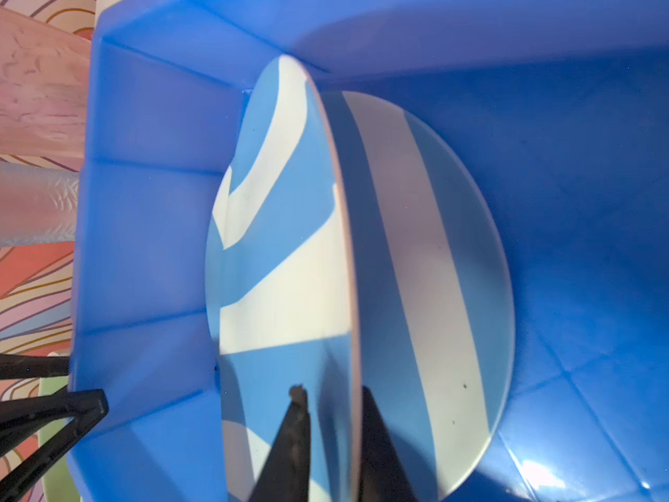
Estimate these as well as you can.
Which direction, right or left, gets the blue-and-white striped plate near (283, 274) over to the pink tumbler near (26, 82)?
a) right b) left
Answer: b
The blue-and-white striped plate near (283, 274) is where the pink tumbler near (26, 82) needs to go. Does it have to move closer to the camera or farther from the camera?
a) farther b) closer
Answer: b
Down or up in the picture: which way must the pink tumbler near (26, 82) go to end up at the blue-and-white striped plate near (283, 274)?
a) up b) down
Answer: b
